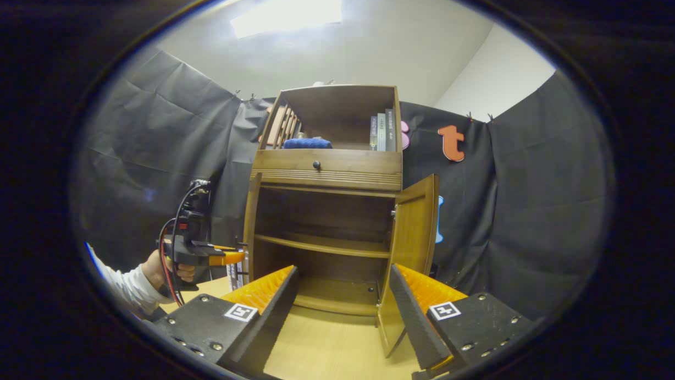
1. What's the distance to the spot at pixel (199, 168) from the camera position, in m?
0.850
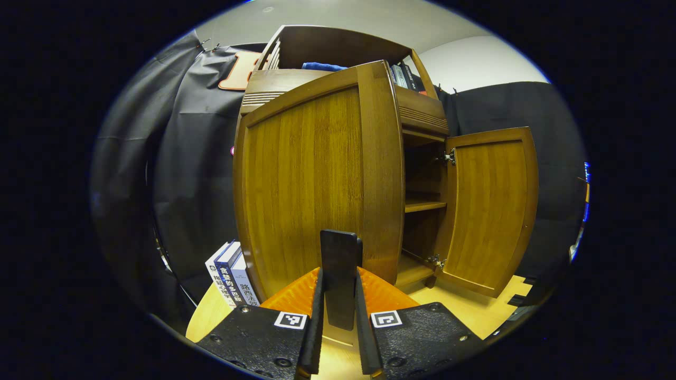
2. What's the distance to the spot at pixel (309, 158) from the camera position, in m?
0.165
